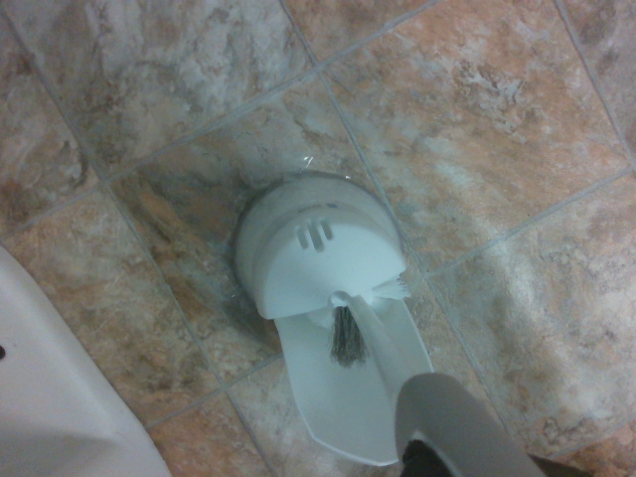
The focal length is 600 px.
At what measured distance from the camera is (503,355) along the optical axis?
528 millimetres

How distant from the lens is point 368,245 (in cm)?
33.8

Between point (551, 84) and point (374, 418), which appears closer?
point (374, 418)

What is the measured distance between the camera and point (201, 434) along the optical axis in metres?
0.53

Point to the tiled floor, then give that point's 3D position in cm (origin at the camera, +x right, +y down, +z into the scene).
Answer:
(477,129), at (13.2, -8.6, 50.5)

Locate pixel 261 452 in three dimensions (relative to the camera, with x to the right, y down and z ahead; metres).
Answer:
(-0.050, 0.192, 0.528)

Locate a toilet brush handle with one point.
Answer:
[383, 349]

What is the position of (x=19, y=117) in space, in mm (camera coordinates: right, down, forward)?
(-240, -92, 487)

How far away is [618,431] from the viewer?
1.768 feet

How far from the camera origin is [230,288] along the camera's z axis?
512 mm

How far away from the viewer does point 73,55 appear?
484mm

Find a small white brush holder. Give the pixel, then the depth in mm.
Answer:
(317,248), 335 mm

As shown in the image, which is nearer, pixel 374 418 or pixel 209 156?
pixel 374 418

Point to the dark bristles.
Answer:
(345,337)

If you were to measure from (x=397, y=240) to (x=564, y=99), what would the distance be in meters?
0.18

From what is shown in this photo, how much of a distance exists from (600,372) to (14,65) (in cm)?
55.3

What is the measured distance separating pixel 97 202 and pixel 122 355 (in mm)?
131

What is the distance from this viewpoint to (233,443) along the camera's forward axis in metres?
0.53

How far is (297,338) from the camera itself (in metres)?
0.42

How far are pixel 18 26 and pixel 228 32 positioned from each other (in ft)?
0.54

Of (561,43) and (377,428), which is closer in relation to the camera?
(377,428)
